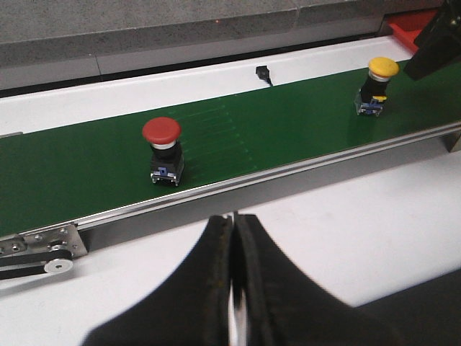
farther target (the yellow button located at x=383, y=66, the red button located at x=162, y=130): yellow button
